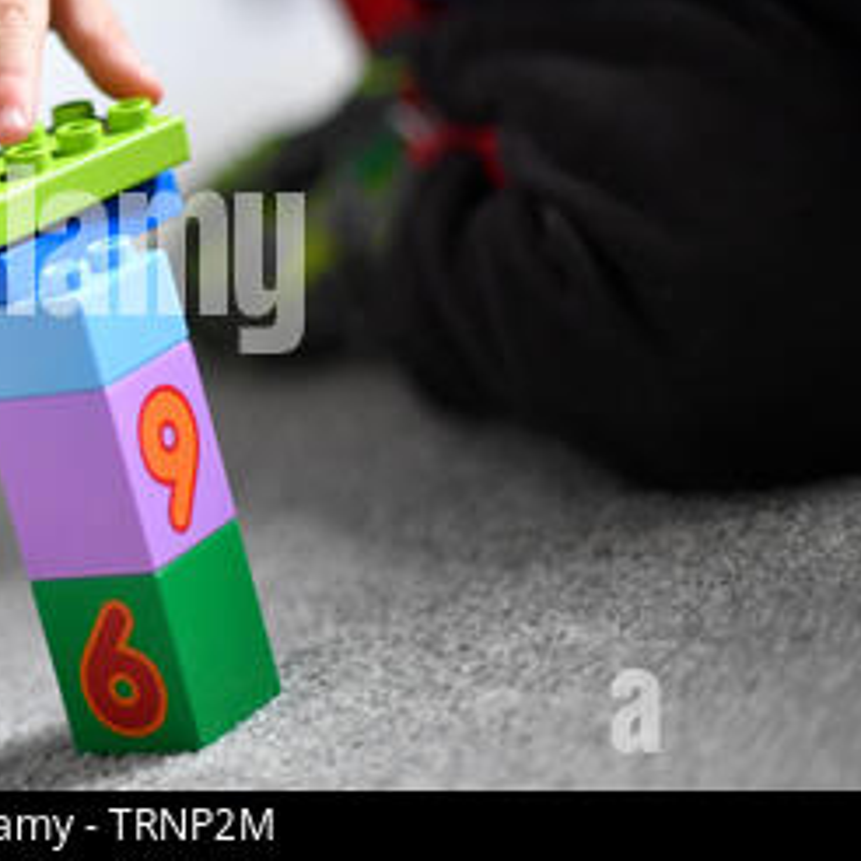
**Report the point-to-point distance between the green brick with number 6 at x=159, y=652 and the purple lego brick at x=110, y=474. No need to be exact.**
0.03 m

**I'd like the distance from the camera to the green lego brick at x=29, y=180. No need to be exact.**
0.52 m

**Is the purple lego brick at x=110, y=474 more than 0.026 m wide, edge to edge?**
yes

**How wide is the green brick with number 6 at x=159, y=652 where the fingers would close on it? No need to be exact.**
0.03 m

**What's the camera's distance to the purple lego brick at x=110, y=474? No need to be exact.**
0.51 m

**Say the depth of the green brick with number 6 at x=159, y=652. No need to be exact.**
0.51 m

